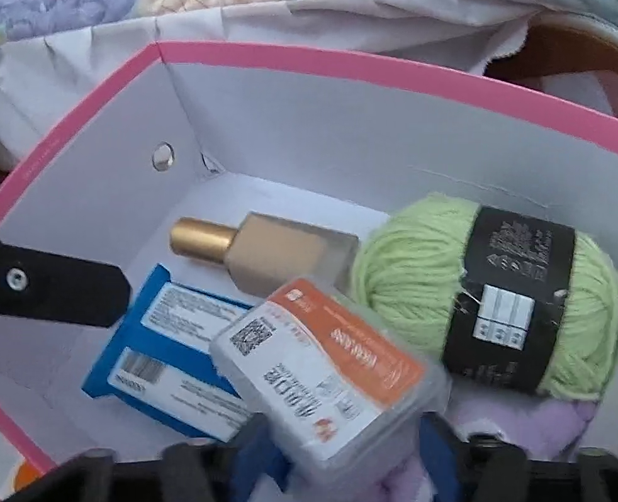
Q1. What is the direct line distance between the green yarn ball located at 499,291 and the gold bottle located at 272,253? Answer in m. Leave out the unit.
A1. 0.116

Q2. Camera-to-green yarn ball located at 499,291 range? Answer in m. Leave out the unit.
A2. 0.161

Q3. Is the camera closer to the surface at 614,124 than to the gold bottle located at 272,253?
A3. Yes

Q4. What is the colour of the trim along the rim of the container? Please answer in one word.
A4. Pink

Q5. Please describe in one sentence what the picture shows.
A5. The picture shows an open container holding a ball of yarn, a bottle with a cap, a packet with printed labels, a clear plastic case and a soft fuzzy item, with parts of a gripper visible at the bottom edge.

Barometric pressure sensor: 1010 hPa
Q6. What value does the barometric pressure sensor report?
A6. 1010 hPa

